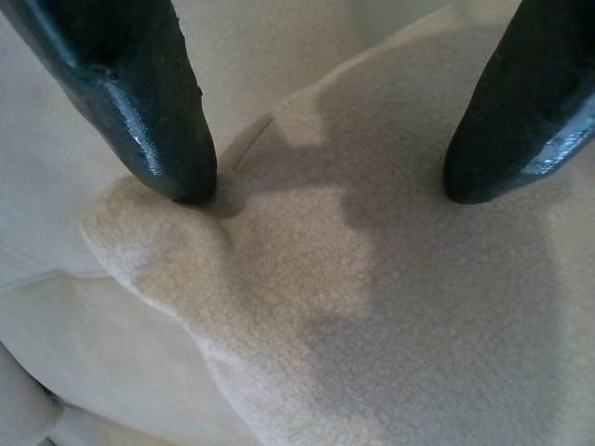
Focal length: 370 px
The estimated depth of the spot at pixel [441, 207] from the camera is 9.9 cm.
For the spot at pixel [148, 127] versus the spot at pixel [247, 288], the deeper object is the spot at pixel [247, 288].
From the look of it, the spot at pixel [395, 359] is 9.2 cm from the camera.
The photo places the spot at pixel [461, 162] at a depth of 8.6 cm.
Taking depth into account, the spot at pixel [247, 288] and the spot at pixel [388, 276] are 3.5 cm apart.
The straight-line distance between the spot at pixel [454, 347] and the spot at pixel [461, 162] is 4.6 cm.
